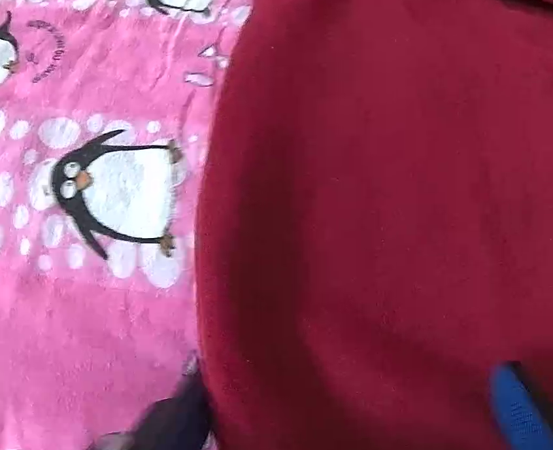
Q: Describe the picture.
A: A dark red cloth lies over pink fabric printed with penguins and pale spots, with blurry dark and blue objects near the bottom edge.
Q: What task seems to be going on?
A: Handling or folding fabric
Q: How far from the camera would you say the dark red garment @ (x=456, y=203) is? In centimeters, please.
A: about 14.1 centimetres
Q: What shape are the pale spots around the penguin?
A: Round or oval
